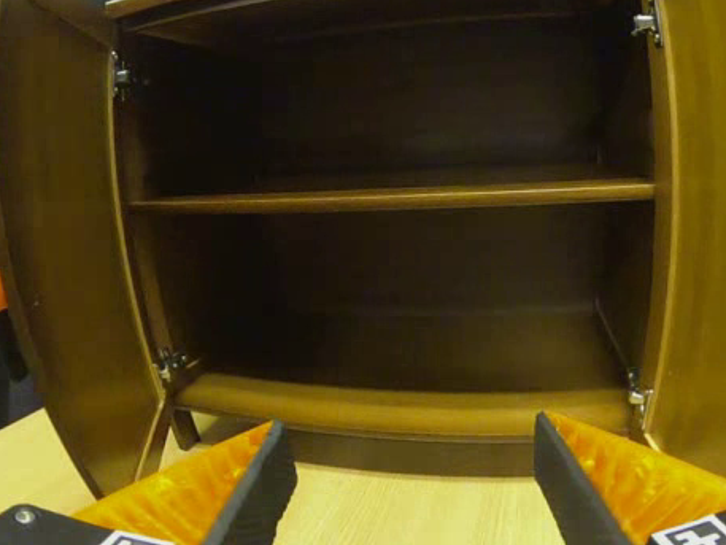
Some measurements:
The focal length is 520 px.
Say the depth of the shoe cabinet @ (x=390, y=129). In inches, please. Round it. Approximately 32 in.
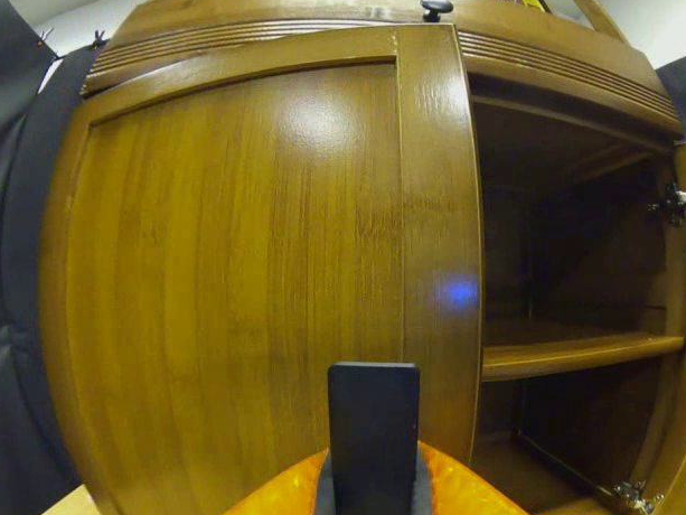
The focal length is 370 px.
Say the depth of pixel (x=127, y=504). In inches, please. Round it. Approximately 7 in.
